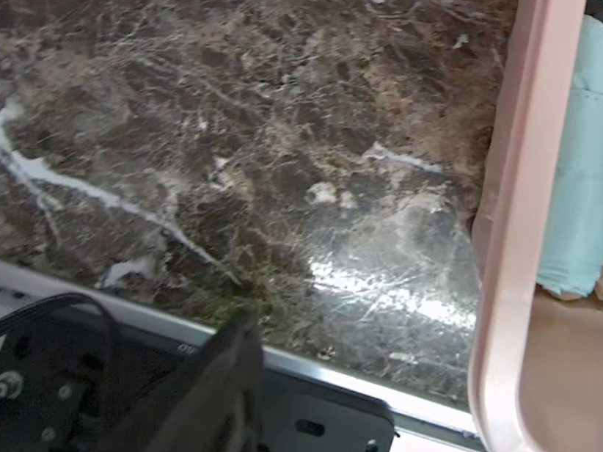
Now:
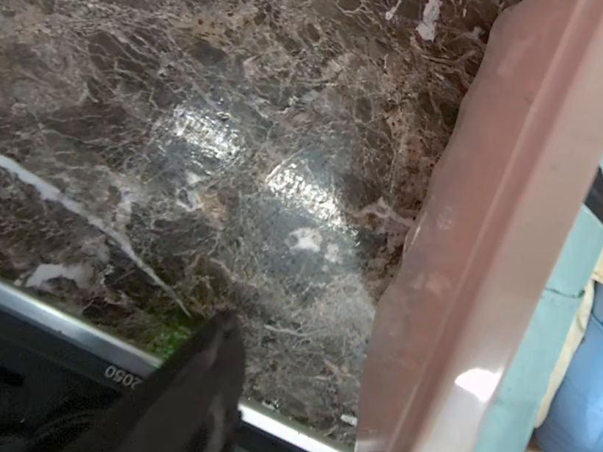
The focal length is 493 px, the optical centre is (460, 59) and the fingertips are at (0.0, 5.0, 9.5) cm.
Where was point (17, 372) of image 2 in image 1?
[107, 360]
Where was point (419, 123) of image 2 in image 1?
[391, 71]
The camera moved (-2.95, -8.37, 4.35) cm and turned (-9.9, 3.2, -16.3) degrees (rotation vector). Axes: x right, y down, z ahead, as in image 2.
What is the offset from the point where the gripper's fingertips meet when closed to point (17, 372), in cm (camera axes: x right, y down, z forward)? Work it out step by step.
In image 1: (107, 360)
Lens distortion: small
Without the rotation = (107, 360) rotated by (9.9, -3.2, 16.3) degrees = (32, 157)
Parallax in y = 157 - 372 = -215 px
Pixels from centre = 157 - 59 = 98 px
Depth = (focal length * move down - pixels from centre * move ahead) / parallax = (493 * (-8.37) - 98 * 4.35) / (-215) = (-4126.41 - 426.3) / (-215) = -4552.71 / (-215) = 21.2 cm
Right of the camera: about -19.1 cm
Down from the camera: about 12.6 cm
Offset = (right, down, depth) - fingertips = (-19.1, 12.6, 21.2) - (0.0, 5.0, 9.5) = (-19.1, 7.6, 11.7) cm
If I closed now, would that point be between the fingertips? no
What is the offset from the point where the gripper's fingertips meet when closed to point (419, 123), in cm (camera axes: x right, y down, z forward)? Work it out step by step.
In image 1: (391, 71)
Lens distortion: small
Without the rotation = (391, 71) rotated by (9.9, -3.2, 16.3) degrees = (373, -38)
Parallax in y = -38 - 123 = -161 px
Pixels from centre = -38 - 59 = -97 px
Depth = (focal length * move down - pixels from centre * move ahead) / parallax = (493 * (-8.37) - (-97) * 4.35) / (-161) = (-4126.41 - (-421.95)) / (-161) = -3704.46 / (-161) = 23.0 cm
Right of the camera: about -1.9 cm
Down from the camera: about 2.8 cm
Offset = (right, down, depth) - fingertips = (-1.9, 2.8, 23.0) - (0.0, 5.0, 9.5) = (-1.9, -2.2, 13.5) cm
If I closed now, would that point be between the fingertips? no
